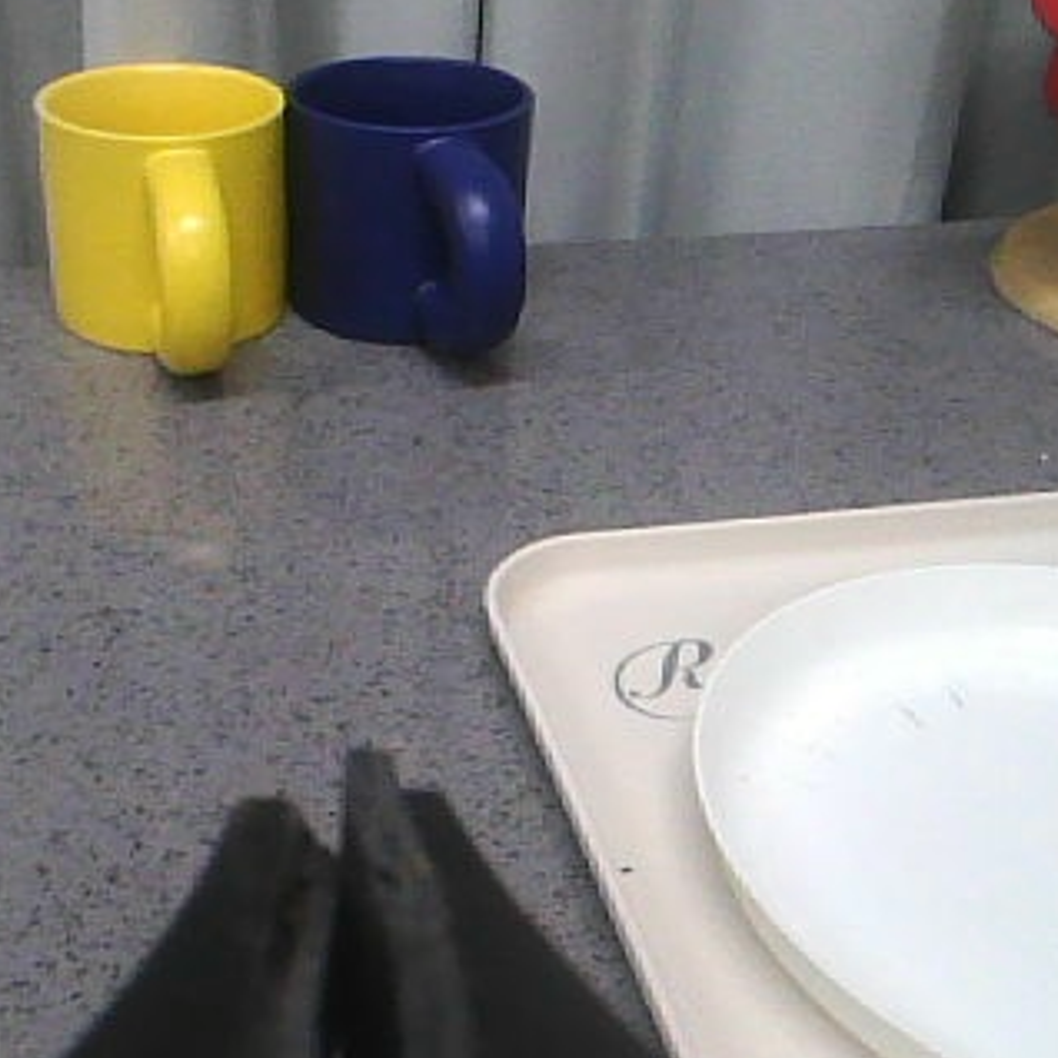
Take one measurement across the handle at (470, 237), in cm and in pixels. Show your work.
Actual size ≈ 7.0 cm
Edges: (470, 144), (470, 354)
Apparent size = 354 - 144 = 210 px
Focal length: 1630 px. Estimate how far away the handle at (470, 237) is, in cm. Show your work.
Distance = focal length × actual size / apparent size = 1630 × 7.0 / 210 = 54.3 cm
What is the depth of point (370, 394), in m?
0.558
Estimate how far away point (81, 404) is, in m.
0.550
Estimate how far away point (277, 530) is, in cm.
48.2
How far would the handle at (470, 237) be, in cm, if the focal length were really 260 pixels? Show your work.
Distance = focal length × actual size / apparent size = 260 × 7.0 / 210 = 8.7 cm
